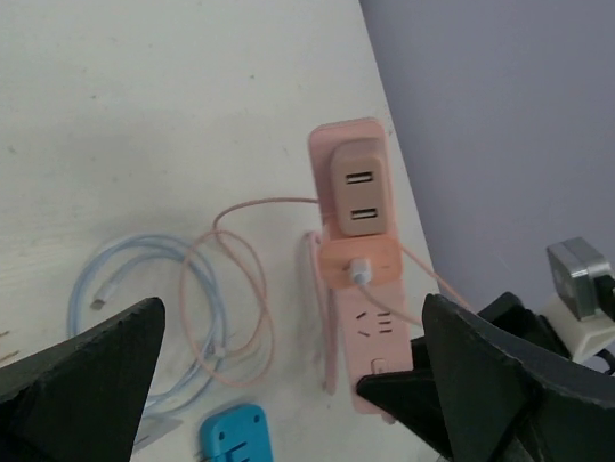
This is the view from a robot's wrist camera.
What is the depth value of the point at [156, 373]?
325 mm.

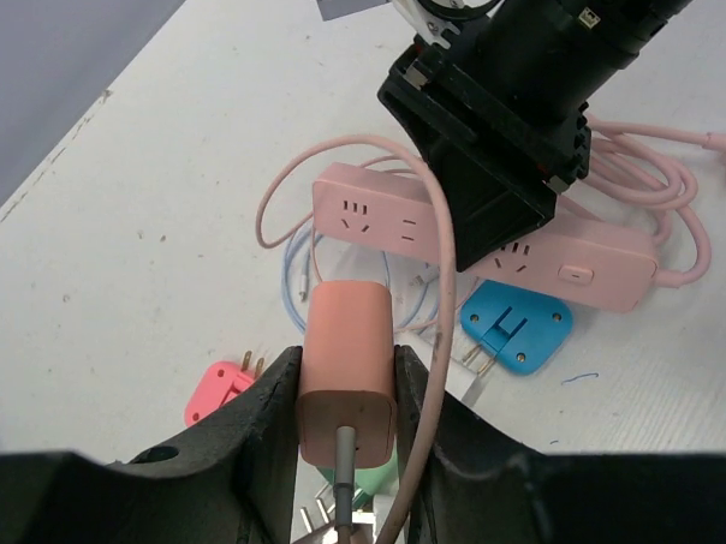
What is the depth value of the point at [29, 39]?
486 mm.

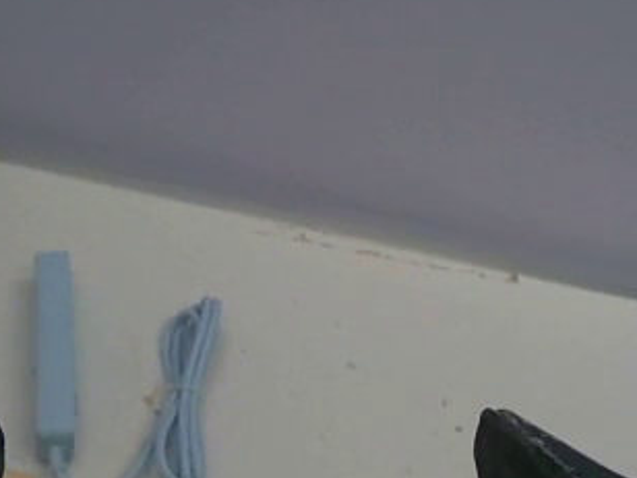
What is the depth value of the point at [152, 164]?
804 mm.

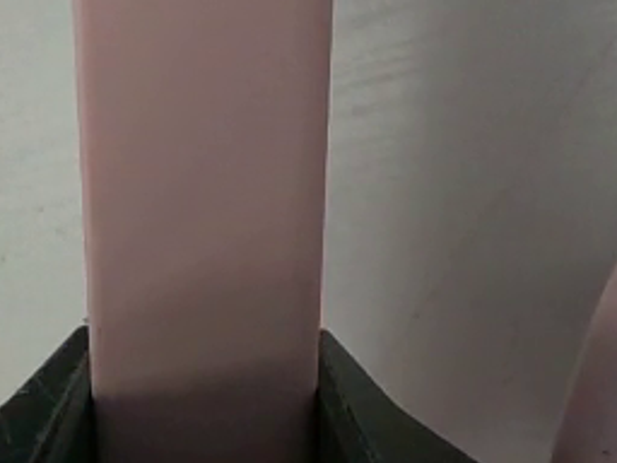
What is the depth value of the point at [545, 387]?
172 mm.

